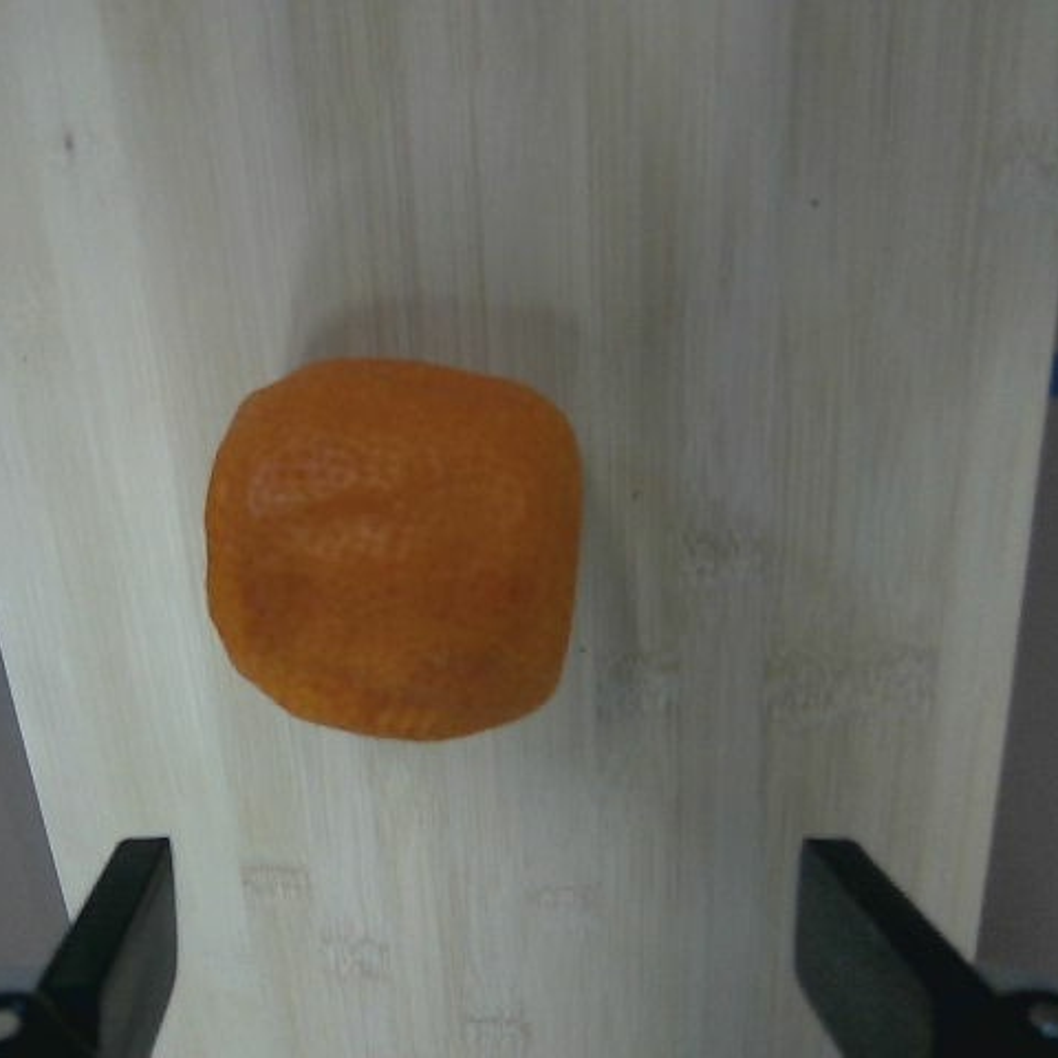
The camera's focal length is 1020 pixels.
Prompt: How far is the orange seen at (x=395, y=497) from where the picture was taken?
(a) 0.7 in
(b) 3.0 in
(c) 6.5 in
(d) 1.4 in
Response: c

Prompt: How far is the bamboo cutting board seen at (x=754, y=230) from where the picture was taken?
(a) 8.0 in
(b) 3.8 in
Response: a

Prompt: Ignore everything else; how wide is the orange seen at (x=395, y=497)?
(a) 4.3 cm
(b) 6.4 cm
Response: b

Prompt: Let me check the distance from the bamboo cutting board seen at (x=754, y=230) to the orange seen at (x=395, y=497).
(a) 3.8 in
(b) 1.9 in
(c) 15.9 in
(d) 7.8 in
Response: a

